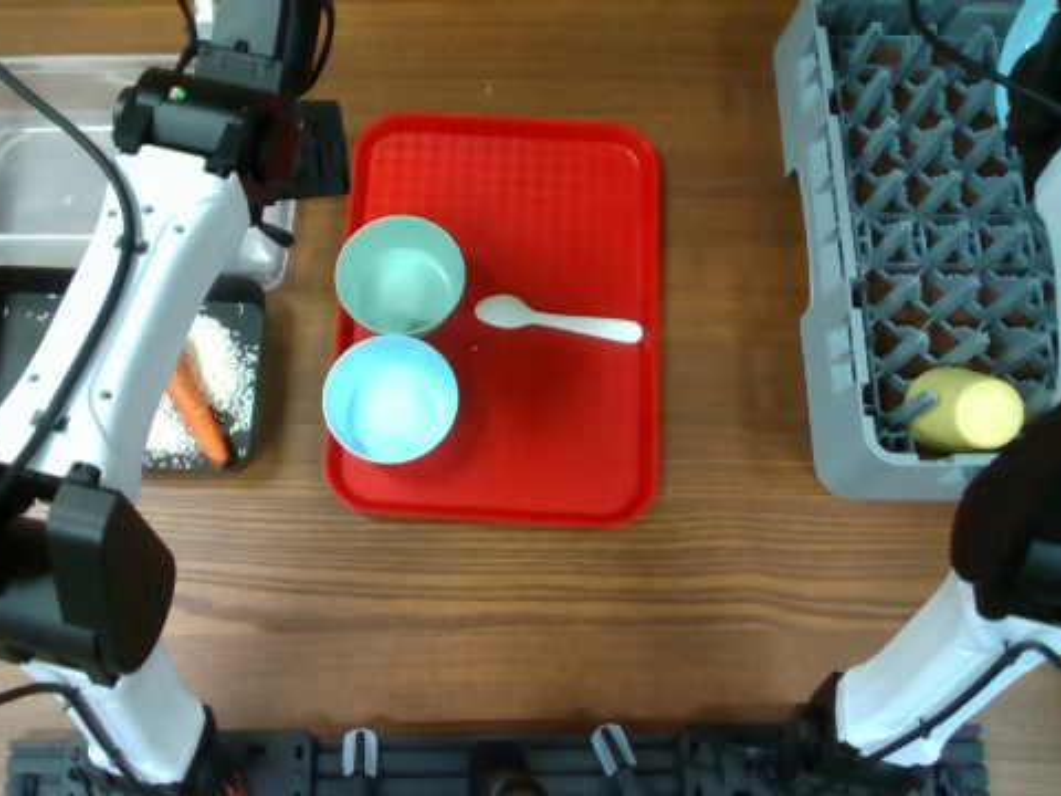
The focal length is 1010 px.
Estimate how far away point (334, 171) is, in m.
0.73
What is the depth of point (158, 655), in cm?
59.4
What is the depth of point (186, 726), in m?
0.67
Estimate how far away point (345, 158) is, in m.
0.73
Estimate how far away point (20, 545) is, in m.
0.48
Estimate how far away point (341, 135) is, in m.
0.73
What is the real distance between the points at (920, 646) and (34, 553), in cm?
49.5
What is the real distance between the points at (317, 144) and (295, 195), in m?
0.04
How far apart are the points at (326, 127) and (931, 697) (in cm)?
54.8
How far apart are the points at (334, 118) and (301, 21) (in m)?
0.14
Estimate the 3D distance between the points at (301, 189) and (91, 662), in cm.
36.5
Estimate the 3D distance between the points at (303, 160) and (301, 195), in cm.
2.4
